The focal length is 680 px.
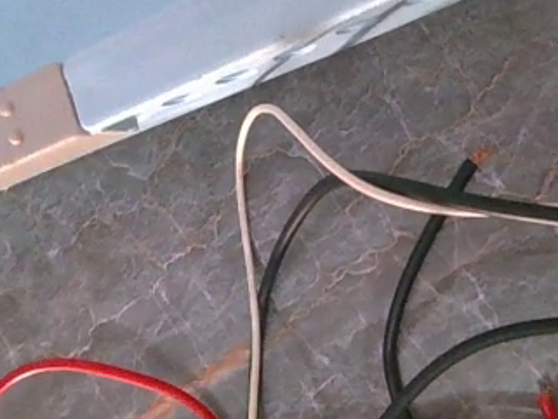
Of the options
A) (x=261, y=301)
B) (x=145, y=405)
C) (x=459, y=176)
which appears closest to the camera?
(x=459, y=176)

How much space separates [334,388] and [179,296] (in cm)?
5.0

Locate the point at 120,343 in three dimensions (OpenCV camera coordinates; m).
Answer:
(-0.046, 0.039, 0.200)

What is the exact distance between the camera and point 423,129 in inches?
6.20

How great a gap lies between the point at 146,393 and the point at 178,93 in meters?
0.13

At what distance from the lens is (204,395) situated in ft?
0.62

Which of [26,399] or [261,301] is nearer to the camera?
[261,301]

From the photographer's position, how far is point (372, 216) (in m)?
0.17

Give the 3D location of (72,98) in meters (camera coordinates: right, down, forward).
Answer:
(-0.028, -0.015, 0.094)

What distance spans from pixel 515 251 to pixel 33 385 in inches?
6.04

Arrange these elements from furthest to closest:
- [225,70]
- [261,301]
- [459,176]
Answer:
1. [261,301]
2. [459,176]
3. [225,70]

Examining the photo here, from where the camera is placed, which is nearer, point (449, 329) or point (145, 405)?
point (449, 329)

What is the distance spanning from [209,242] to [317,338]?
3.9cm

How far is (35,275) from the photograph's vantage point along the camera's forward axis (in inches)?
8.30

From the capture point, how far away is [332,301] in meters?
0.17

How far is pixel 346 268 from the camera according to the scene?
0.17 m

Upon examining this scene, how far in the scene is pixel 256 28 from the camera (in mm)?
82

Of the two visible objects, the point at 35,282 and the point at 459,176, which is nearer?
the point at 459,176

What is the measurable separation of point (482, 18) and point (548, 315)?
68 mm

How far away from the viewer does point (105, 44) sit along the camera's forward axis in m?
0.09

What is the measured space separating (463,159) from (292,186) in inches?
1.69

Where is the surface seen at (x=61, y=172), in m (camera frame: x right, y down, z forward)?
(-0.064, -0.011, 0.202)

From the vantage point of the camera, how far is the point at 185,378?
192mm
